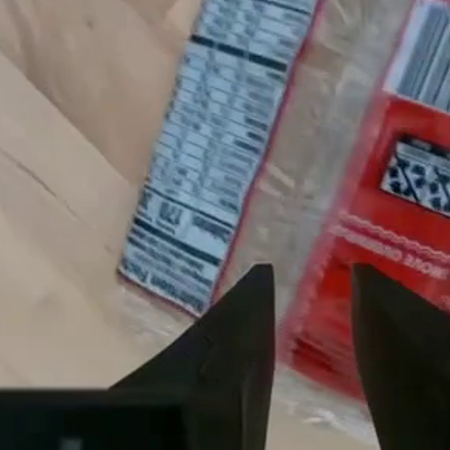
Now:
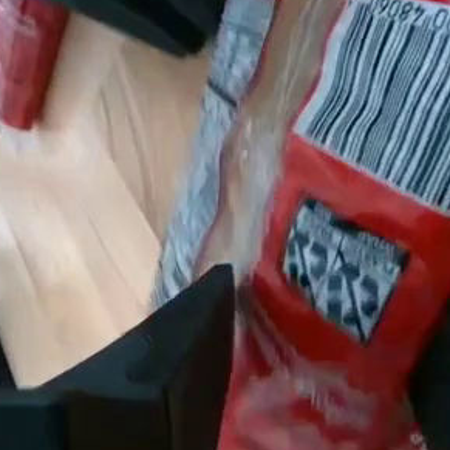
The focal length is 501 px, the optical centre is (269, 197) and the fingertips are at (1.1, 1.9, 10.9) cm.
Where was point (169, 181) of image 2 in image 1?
[64, 39]
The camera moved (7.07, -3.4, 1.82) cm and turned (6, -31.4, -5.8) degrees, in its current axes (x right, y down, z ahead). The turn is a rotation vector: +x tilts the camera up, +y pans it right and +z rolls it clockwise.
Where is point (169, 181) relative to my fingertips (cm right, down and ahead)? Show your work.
In image 1: (64, 39)
Lens distortion: small
With the camera's turn undone = (64, 39) rotated by (-6, 31.4, 5.8) degrees = (364, 98)
Shift in x = 364 - 169 = 195 px
Pixels from centre = 364 - 269 = 95 px
Depth = (focal length * move right - pixels from centre * move ahead) / shift = (501 * 7.07 - 95 * 1.82) / 195 = (3542.07 - 172.9) / 195 = 3369.17 / 195 = 17.3 cm
Right of the camera = (x - centre x) * depth / focal length = (169 - 269) * 17.3 / 501 = -3.5 cm
Down from the camera = (y - centre y) * depth / focal length = (181 - 197) * 17.3 / 501 = -0.6 cm
From the fingertips = (right, down, depth) - fingertips = (-3.5, -0.6, 17.3) - (1.1, 1.9, 10.9) = (-4.6, -2.5, 6.4) cm
Is that point where the fingertips would close? no
